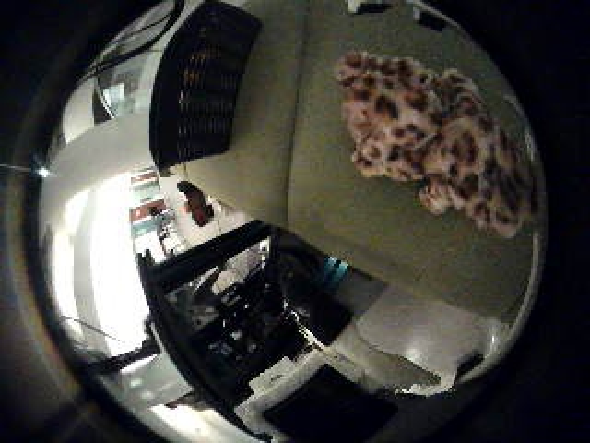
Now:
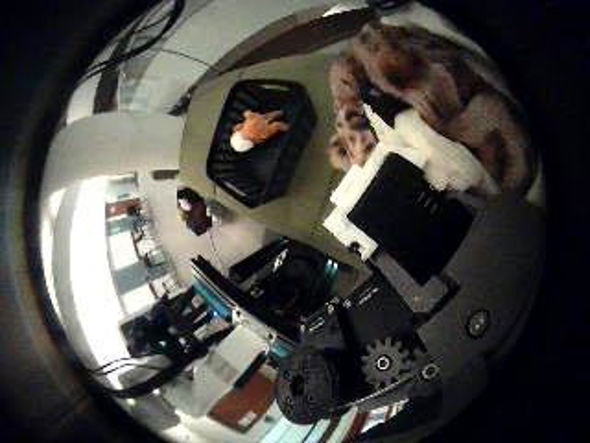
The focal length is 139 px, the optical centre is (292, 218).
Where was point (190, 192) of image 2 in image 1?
[188, 184]
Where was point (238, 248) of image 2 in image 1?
hidden
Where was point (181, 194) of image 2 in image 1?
[180, 187]
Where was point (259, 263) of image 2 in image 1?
[198, 262]
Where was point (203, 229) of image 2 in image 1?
[204, 220]
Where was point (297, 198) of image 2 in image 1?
[246, 142]
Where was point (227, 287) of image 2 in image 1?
[153, 294]
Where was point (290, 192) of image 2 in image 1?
[236, 137]
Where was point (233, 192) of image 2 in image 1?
[159, 158]
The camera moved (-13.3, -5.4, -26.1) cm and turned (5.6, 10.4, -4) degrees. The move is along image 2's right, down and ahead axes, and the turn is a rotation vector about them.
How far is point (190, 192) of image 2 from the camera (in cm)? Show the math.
Same point in image 1: (188, 184)
Lens distortion: too large to triangulate
Depth by eye ≈ 125.1 cm
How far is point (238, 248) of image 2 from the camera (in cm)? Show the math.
Same point in image 1: hidden, so can't triangulate
Depth by eye ≈ 144.3 cm
